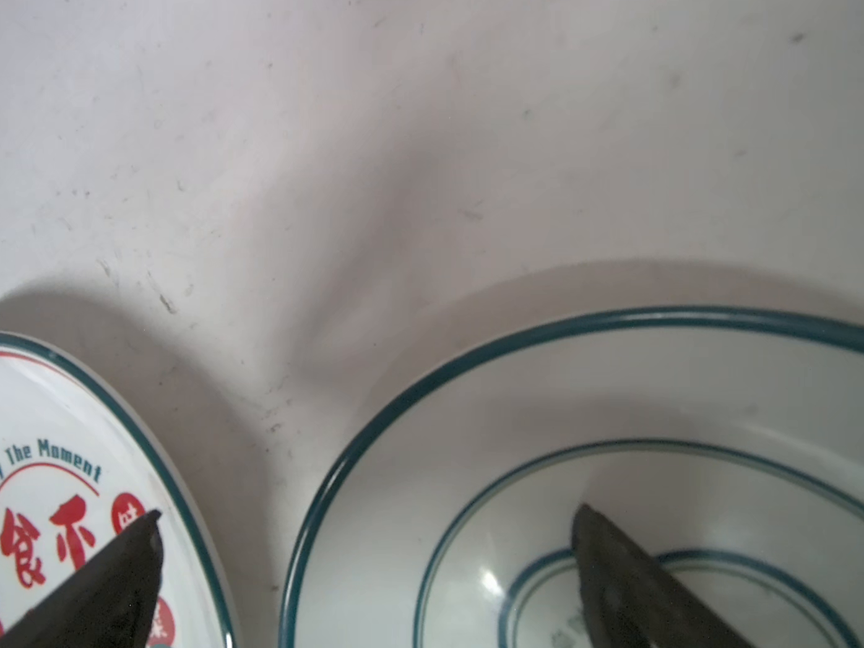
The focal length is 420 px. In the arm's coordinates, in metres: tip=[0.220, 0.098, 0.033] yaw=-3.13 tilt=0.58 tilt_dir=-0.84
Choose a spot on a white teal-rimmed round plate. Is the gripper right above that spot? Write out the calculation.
White teal-rimmed round plate: pixel (762, 437)
Going straight down, the gripper lands at: (394, 494)
Error right in the image: about 0.079 m
Error up in the image: about 0.022 m
Image right, in the arm's axes = (cos(yaw), sin(yaw)) = (cos(-3.13), sin(-3.13)) = (-1.000, -0.012)
Image up, in the arm's axes = (-sin(yaw), cos(yaw)) = (0.012, -1.000)
Move = error right * image right + error up * image up = 0.079 * (-1.000, -0.012) + 0.022 * (0.012, -1.000) = (-0.079, -0.023) m
Target = tip + move = (0.220, 0.098) + (-0.079, -0.023) = (0.141, 0.075) m
Length of the move = sqrt((-0.079)^2 + (-0.023)^2) = 0.082 m
Lined up (within 0.02 m)? 0.082 >= 0.02, so no
